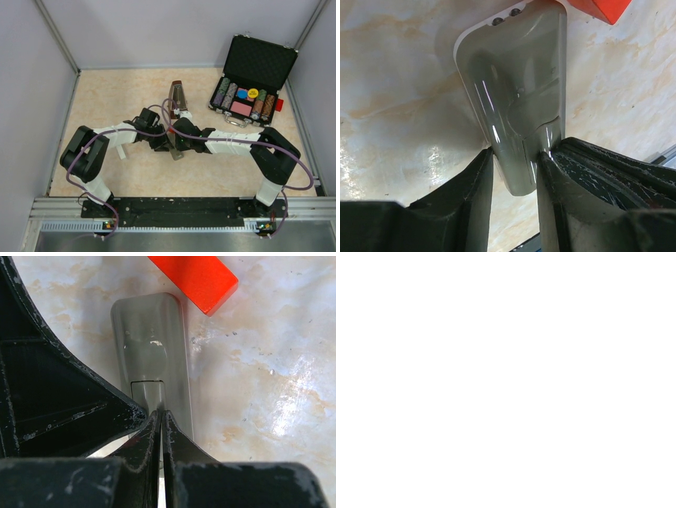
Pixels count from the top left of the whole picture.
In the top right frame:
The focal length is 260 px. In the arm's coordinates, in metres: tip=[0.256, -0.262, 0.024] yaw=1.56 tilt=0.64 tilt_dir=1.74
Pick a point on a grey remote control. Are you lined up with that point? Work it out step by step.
Grey remote control: pixel (518, 95)
Going straight down, the gripper lands at: (513, 158)
Gap right in the image ≈ -0.004 m
Gap up in the image ≈ 0.052 m
Image right, in the arm's axes = (cos(yaw), sin(yaw)) = (cos(1.56), sin(1.56)) = (0.011, 1.000)
Image up, in the arm's axes = (-sin(yaw), cos(yaw)) = (-1.000, 0.011)
Move = gap right × image right + gap up × image up = -0.004 × (0.011, 1.000) + 0.052 × (-1.000, 0.011) = (-0.052, -0.003) m
New position = tip + move = (0.256, -0.262) + (-0.052, -0.003) = (0.204, -0.265) m
Distance to move = √((-0.052)² + (-0.003)²) = 0.052 m
Lined up (within 0.02 m)? 0.052 ≥ 0.02, so no
